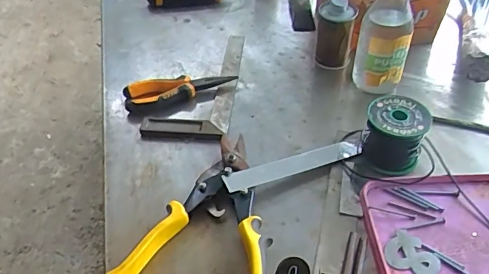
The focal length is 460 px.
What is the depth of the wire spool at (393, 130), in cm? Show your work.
Opposite edges: (396, 95), (396, 175)
Physical size: about 9.6 cm
Size in the image = 175 - 95 = 80 px
Distance from the camera = focal length * physical size / size in the image = 460 * 9.6 / 80 = 55.2 cm
